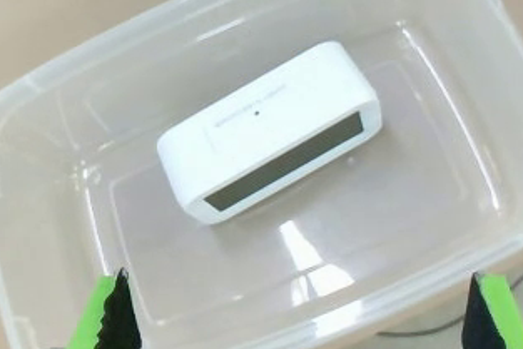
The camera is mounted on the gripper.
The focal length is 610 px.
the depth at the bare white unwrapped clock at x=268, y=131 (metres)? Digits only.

0.352

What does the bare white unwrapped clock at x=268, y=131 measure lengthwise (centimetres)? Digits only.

13.3

